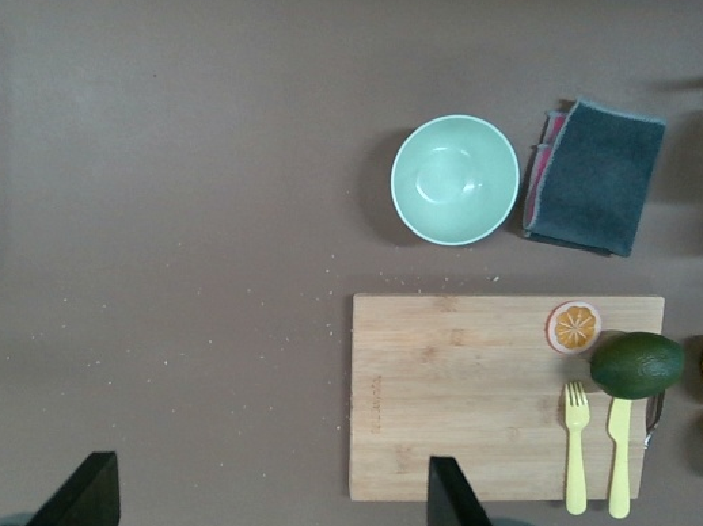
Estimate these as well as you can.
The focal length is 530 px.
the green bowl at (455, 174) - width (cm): 11.7
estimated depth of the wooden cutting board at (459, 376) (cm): 55.9
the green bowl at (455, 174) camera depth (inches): 20.4
